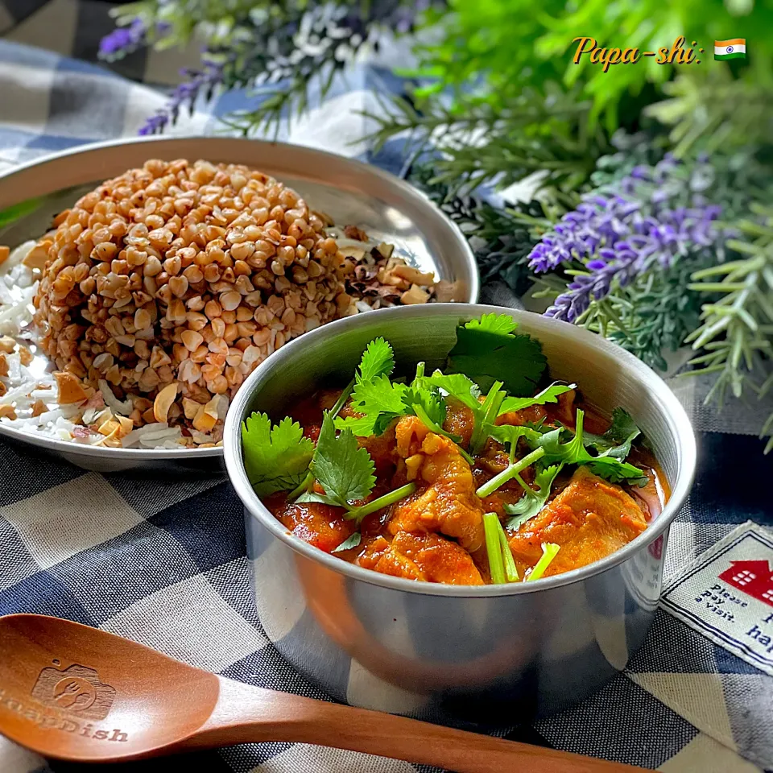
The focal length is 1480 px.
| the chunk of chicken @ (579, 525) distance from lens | 39 centimetres. |
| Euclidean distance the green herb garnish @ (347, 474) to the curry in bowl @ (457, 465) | 3 centimetres. |
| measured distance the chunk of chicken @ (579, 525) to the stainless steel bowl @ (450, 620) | 5 centimetres. |
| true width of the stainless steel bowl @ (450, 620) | 11 centimetres. |
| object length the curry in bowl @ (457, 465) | 11 centimetres. |
